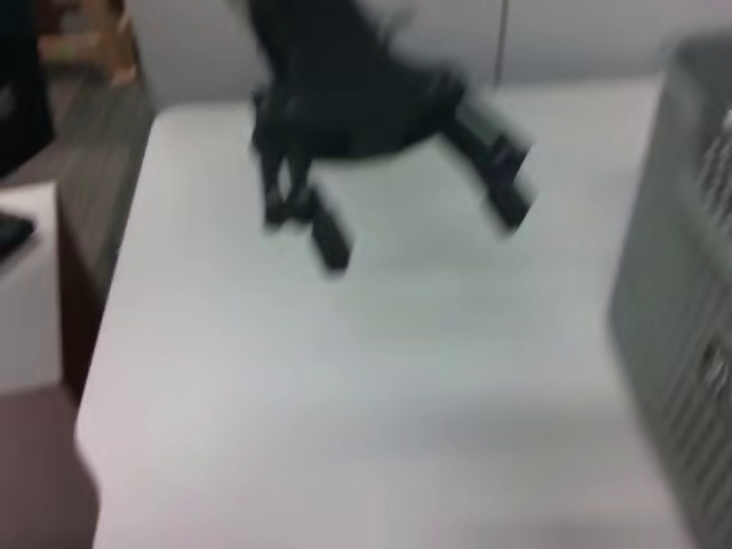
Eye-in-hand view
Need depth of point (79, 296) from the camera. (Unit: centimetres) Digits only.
90.8
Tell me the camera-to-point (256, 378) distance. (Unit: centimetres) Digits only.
43.8
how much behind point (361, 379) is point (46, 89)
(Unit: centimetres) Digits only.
38.8
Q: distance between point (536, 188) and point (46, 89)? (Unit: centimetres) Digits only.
59.3
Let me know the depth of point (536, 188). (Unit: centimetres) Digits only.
58.1
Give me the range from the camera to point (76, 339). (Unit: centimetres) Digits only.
81.8
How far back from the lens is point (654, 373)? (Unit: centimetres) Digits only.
37.4
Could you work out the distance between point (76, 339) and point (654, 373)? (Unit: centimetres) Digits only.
66.8
